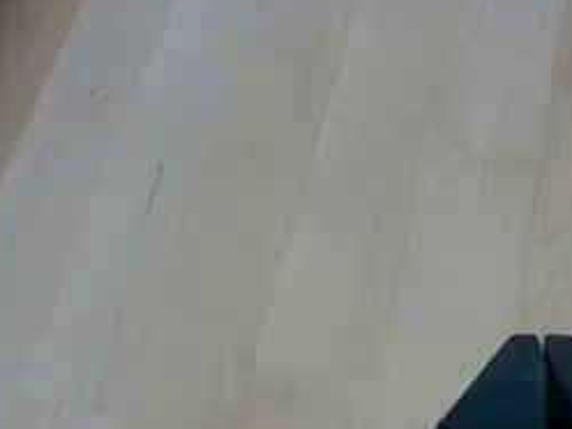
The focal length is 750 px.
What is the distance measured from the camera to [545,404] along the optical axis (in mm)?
79

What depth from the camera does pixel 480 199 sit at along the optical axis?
11.69 inches

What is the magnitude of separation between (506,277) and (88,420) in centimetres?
16.8

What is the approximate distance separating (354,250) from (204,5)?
0.503 feet

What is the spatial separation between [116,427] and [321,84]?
0.544 feet

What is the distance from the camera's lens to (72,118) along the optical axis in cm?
37.2

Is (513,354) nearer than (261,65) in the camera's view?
Yes

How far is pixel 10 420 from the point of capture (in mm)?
314

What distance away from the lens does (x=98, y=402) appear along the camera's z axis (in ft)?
1.005

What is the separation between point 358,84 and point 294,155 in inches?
1.74

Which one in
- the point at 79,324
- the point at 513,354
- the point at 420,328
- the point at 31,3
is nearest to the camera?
the point at 513,354

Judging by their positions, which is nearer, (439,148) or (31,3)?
(439,148)

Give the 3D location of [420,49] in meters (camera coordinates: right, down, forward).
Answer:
(0.061, -0.075, 0.338)

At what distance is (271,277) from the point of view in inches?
12.16

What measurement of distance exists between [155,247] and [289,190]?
0.196 feet

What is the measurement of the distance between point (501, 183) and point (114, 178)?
168mm

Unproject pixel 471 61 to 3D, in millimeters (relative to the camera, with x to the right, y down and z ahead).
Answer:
(82, -69, 327)

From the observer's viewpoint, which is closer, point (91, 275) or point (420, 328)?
point (420, 328)

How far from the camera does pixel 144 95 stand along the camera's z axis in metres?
0.368

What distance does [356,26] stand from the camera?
353 millimetres

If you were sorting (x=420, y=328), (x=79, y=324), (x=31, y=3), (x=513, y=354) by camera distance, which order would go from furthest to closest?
(x=31, y=3) → (x=79, y=324) → (x=420, y=328) → (x=513, y=354)

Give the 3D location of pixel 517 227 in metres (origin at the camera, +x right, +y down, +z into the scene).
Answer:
(0.092, 0.005, 0.287)

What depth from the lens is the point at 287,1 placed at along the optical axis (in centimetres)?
37.0
